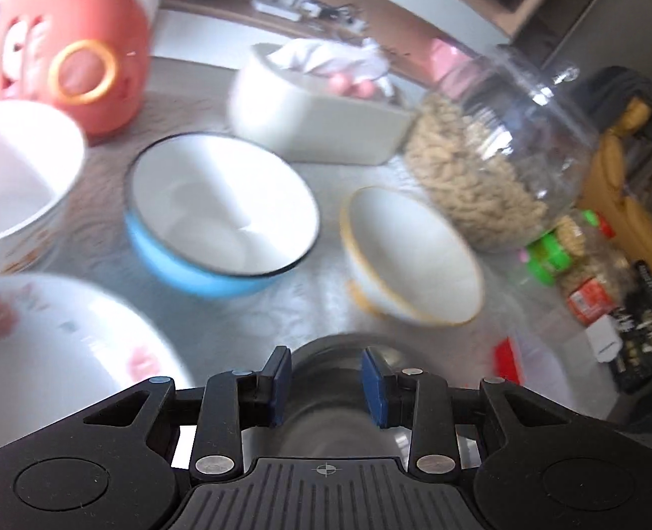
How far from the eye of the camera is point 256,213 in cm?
31.1

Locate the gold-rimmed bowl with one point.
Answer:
(414,260)

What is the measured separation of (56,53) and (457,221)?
48.1 centimetres

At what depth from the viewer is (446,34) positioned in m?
1.668

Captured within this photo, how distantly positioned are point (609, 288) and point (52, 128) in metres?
0.790

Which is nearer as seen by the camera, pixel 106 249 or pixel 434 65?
pixel 106 249

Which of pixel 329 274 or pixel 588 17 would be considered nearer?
pixel 329 274

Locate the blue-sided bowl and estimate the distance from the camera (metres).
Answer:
(218,220), 0.321 metres

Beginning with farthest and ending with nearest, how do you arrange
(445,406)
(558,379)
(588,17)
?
(588,17), (558,379), (445,406)

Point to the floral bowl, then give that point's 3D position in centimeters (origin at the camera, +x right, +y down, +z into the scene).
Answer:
(38, 356), at (-17.3, 5.5, 17.2)

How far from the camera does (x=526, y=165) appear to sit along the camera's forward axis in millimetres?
426

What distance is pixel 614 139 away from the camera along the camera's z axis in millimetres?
1124

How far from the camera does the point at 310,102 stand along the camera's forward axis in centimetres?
35.7

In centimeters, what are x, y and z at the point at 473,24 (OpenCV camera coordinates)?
(76.4, -124.1, 153.8)

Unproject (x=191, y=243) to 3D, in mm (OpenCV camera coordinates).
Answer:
(-110, -17, 294)

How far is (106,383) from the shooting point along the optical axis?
0.186m

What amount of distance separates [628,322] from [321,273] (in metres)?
0.636

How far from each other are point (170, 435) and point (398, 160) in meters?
0.494

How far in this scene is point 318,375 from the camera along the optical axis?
0.235 meters

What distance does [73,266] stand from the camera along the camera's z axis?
229mm
